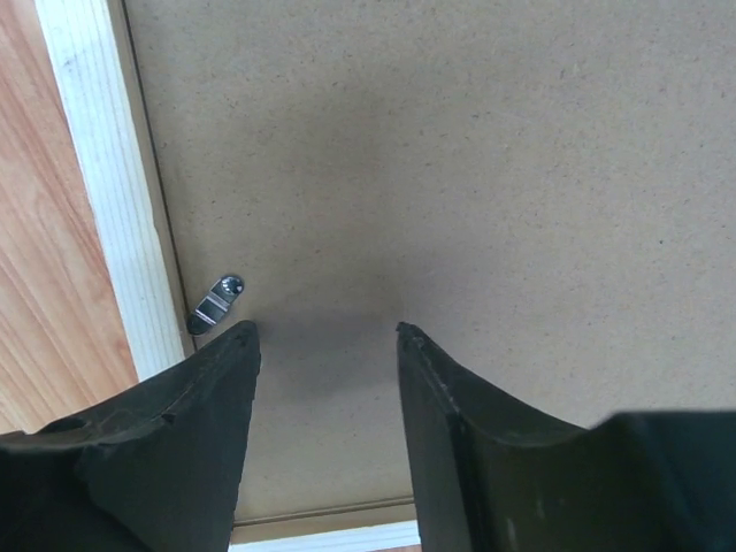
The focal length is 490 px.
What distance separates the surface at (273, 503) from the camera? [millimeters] 184
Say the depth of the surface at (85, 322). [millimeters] 147
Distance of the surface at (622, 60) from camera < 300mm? yes
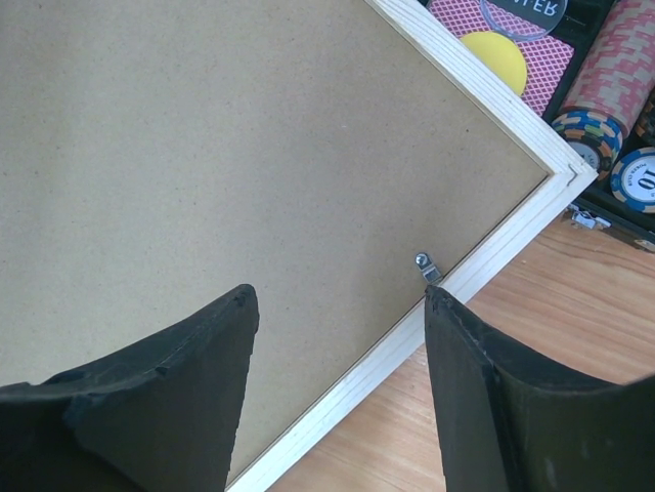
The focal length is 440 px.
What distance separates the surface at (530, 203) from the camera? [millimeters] 205
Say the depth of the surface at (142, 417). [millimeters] 74
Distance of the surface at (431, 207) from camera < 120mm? no
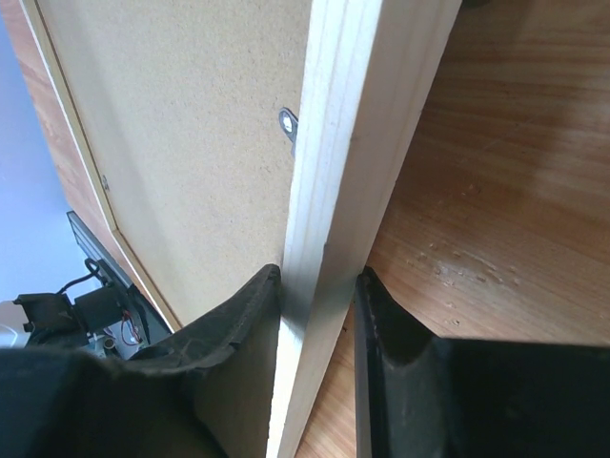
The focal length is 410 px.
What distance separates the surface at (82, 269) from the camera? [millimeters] 943
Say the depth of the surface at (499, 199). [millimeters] 122
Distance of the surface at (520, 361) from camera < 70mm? yes
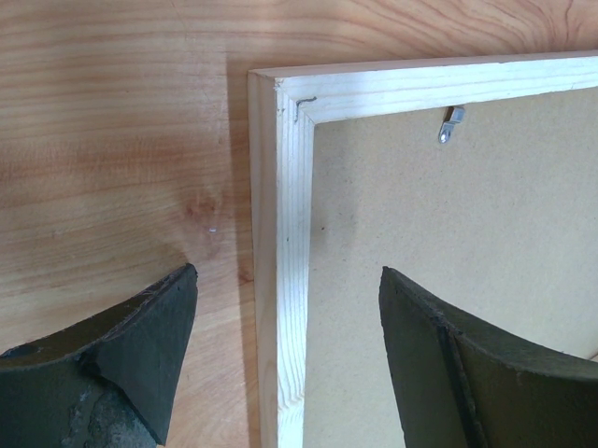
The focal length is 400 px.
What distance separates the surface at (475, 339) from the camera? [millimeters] 84
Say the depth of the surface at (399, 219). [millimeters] 187
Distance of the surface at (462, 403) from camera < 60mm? no
